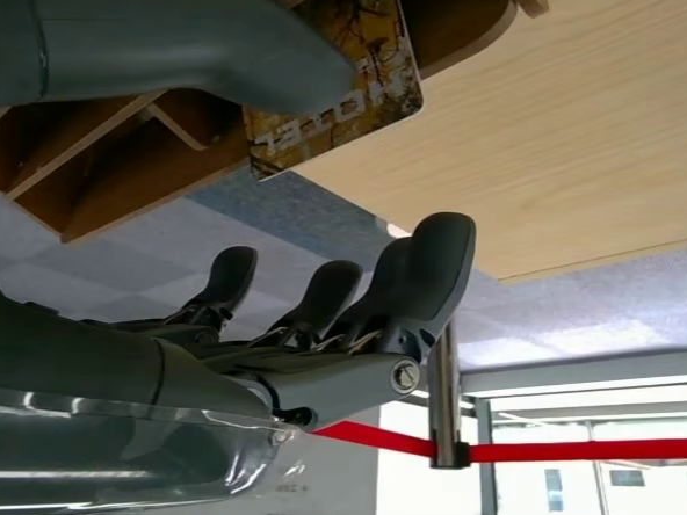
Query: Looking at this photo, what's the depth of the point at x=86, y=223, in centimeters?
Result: 23.8 centimeters.
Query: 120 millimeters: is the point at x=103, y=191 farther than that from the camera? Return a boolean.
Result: True
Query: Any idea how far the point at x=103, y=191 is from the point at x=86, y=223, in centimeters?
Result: Close to 1.9 centimeters.
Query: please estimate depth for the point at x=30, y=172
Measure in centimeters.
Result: That's 23.0 centimeters.
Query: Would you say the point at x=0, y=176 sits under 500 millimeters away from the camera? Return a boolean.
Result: True
